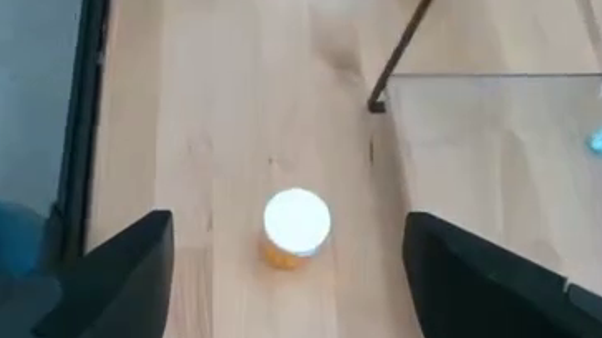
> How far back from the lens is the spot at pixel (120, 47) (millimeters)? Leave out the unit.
482
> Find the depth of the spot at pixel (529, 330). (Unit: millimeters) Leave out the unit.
74
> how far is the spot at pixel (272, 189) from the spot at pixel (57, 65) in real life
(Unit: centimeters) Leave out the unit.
115
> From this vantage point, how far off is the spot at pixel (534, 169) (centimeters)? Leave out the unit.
45
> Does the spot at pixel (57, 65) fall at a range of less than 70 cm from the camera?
no
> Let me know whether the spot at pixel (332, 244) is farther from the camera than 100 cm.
no
